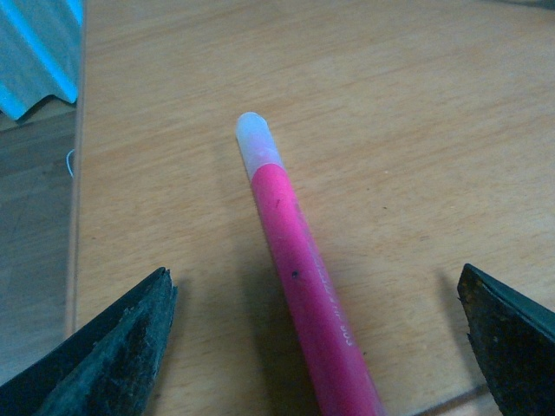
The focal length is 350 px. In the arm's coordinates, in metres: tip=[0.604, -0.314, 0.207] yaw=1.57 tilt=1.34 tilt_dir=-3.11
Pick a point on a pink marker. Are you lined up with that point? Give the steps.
Pink marker: pixel (343, 385)
Going straight down, the gripper lands at: (307, 288)
Error right in the picture ≈ 0.007 m
Error up in the picture ≈ -0.026 m
Picture right, in the arm's axes = (cos(yaw), sin(yaw)) = (cos(1.57), sin(1.57)) = (0.001, 1.000)
Picture up, in the arm's axes = (-sin(yaw), cos(yaw)) = (-1.000, 0.001)
Move = error right × picture right + error up × picture up = 0.007 × (0.001, 1.000) + (-0.026) × (-1.000, 0.001) = (0.026, 0.007) m
Goal = tip + move = (0.604, -0.314) + (0.026, 0.007) = (0.630, -0.307) m
Length of the move = √(0.026² + 0.007²) = 0.027 m
Lined up (within 0.02 m)? 0.027 ≥ 0.02, so no
